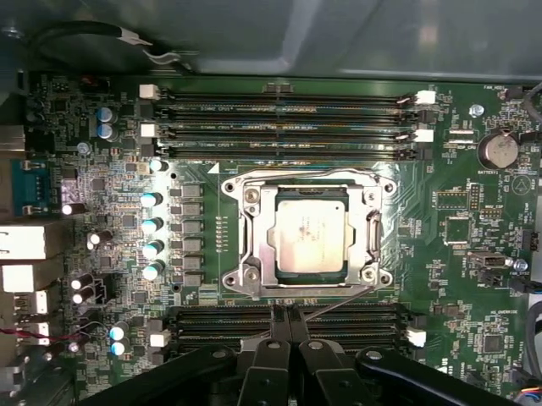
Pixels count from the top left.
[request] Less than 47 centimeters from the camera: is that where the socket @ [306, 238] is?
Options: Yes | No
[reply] Yes
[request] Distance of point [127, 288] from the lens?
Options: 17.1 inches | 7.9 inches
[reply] 7.9 inches
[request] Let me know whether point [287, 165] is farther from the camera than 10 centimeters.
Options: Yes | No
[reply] Yes
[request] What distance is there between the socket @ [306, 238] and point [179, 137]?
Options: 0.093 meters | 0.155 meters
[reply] 0.093 meters
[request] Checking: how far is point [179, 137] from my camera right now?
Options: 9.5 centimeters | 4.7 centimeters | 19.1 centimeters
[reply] 19.1 centimeters
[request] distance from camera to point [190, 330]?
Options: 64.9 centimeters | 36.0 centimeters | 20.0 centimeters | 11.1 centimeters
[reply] 20.0 centimeters
